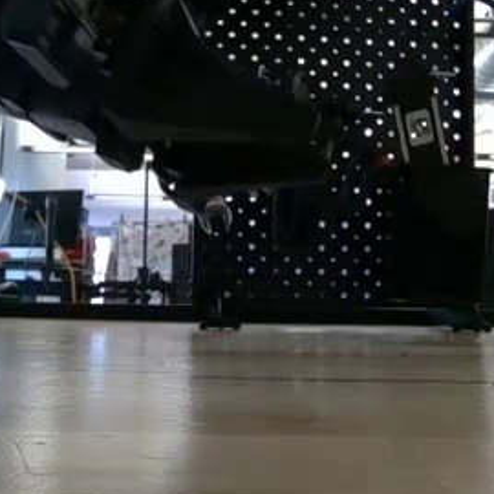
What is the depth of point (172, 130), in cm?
23.4
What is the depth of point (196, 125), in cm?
22.9
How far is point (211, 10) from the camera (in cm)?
31.2
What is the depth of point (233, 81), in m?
0.232
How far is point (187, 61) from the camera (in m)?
0.240
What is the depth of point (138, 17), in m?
0.227
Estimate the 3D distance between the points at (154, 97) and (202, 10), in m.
0.099
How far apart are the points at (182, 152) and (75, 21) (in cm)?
10.0
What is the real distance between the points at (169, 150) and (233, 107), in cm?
8.3
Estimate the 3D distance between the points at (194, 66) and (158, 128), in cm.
3.0
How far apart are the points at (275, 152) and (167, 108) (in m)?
0.068
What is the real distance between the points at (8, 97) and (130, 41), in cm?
8.3
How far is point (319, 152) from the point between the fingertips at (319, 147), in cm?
2.1
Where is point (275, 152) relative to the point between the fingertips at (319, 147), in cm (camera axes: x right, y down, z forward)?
-1.6, -0.2, 2.9
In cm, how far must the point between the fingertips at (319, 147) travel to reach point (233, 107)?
4.4
